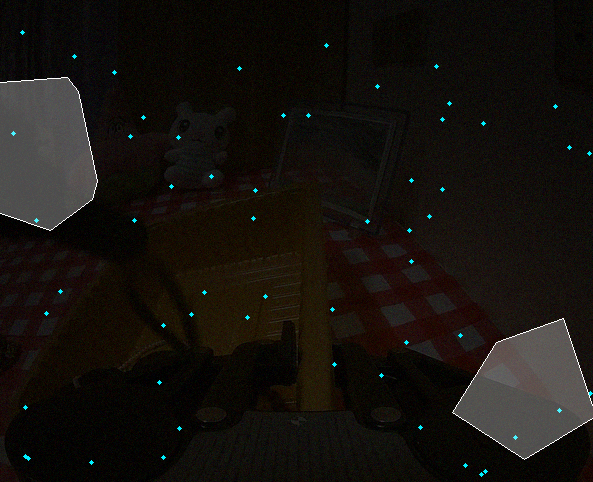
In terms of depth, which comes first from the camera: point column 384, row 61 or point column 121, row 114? Should be point column 384, row 61.
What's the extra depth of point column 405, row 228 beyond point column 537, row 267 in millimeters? 236 mm, approximately.
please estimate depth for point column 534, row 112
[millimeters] About 179 mm.
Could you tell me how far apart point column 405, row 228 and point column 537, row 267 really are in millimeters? They're about 244 mm apart.
